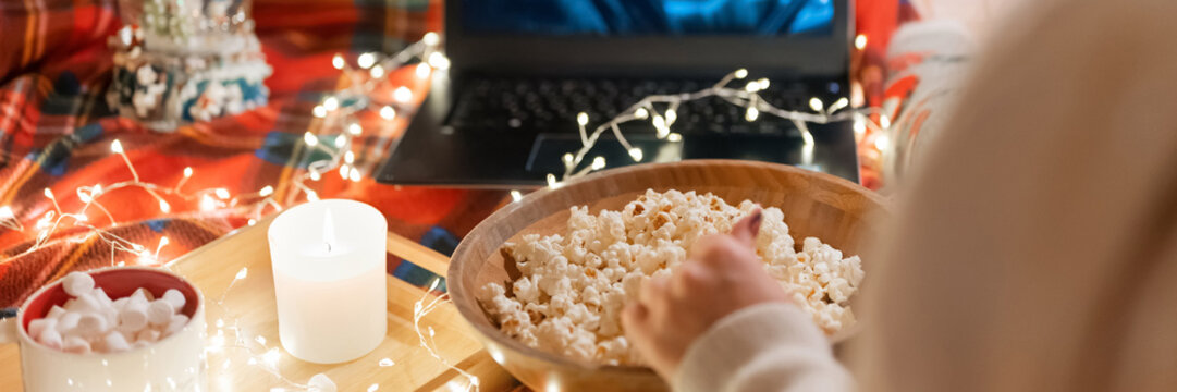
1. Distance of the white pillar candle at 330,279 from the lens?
It's about 0.890 m away.
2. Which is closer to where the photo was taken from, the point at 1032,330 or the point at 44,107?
The point at 1032,330 is closer.
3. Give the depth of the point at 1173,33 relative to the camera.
Depth: 0.592 m.
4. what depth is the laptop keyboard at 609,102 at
About 1.276 m.
